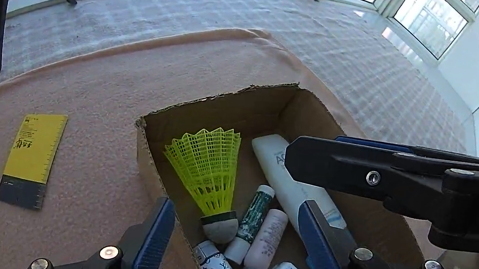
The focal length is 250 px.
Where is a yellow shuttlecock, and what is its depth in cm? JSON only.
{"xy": [204, 158], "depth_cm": 17.7}
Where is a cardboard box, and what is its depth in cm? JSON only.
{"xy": [289, 112], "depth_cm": 26.6}
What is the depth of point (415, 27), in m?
1.084
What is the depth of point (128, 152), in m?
0.213
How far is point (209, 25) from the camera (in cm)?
39.3
